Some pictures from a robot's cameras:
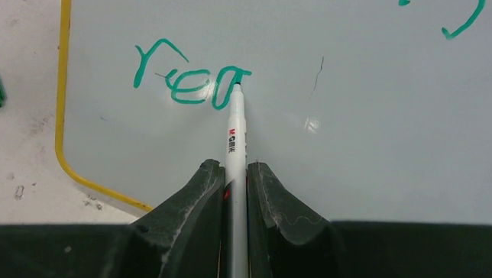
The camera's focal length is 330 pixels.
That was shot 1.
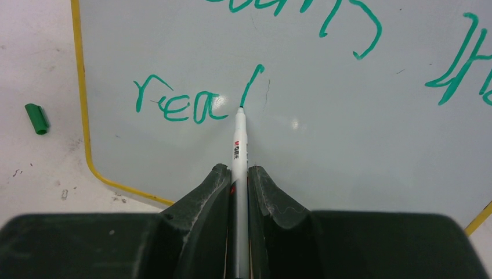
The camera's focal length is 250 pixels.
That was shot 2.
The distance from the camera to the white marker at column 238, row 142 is six inches.
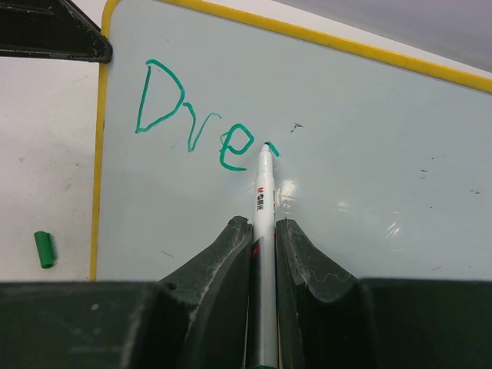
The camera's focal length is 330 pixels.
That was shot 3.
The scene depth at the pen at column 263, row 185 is seven inches.
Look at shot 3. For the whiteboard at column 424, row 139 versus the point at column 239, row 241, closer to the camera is the point at column 239, row 241.
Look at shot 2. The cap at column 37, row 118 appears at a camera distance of twelve inches.
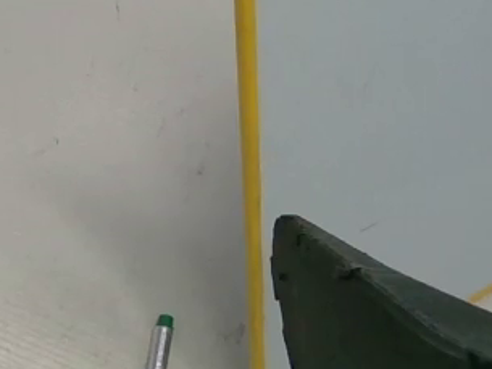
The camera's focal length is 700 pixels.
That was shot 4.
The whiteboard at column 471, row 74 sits fourteen inches from the camera.
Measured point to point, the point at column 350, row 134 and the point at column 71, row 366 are eight inches apart.
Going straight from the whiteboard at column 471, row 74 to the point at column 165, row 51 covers nine inches.
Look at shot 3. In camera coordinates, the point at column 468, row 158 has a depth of six inches.
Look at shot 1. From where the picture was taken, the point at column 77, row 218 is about ten inches away.
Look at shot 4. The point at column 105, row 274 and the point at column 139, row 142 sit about four inches from each other.
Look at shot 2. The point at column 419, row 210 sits eight inches from the camera.
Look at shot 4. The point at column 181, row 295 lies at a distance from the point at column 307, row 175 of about six inches.
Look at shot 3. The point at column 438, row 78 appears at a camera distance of six inches.
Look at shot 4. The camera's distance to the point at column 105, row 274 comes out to sixteen inches.
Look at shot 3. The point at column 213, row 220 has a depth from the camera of nine inches.
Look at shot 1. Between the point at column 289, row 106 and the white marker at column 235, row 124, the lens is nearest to the white marker at column 235, row 124.
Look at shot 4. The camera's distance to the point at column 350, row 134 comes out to thirteen inches.
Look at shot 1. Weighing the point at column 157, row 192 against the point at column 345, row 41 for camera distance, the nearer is the point at column 345, row 41.
